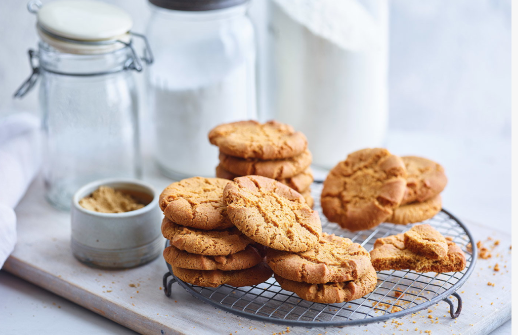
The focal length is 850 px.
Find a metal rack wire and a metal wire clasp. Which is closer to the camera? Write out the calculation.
Metal rack wire: at (362, 308), depth ≈ 62.1 cm
Metal wire clasp: at (31, 77), depth ≈ 77.5 cm
Depths: 62.1 < 77.5
Closer: metal rack wire
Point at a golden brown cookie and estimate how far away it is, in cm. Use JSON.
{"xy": [322, 262], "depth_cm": 59.5}
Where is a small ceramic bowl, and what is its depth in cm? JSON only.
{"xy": [117, 228], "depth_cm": 66.9}
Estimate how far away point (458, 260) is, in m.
0.624
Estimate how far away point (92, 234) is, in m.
0.671
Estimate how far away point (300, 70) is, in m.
0.844
